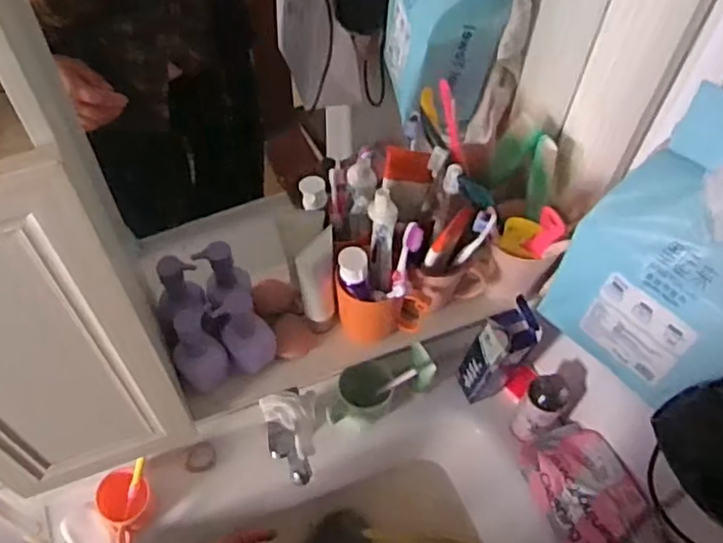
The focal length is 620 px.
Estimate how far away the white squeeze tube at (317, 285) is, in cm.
74.1
